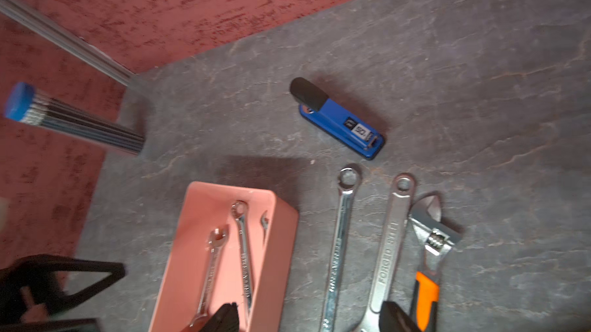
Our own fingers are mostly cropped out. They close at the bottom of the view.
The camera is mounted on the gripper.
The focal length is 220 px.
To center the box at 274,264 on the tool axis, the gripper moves 0.040 m to the left and 0.110 m down.
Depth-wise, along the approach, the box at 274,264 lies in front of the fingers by 0.145 m.
